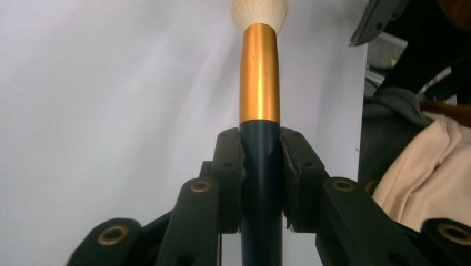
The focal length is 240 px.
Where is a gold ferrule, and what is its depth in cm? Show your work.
Location: (259, 62)
Edge pixels: (240, 73), (278, 73)
Apparent size = 278 - 240 = 38 px
Real size ≈ 1.4 cm
Depth = focal length · real size / apparent size = 240 · 1.4 / 38 = 8.8 cm
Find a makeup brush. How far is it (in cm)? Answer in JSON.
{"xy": [259, 14], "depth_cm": 9.8}
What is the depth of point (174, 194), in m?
0.150
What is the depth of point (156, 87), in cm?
18.3
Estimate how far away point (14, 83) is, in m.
0.160
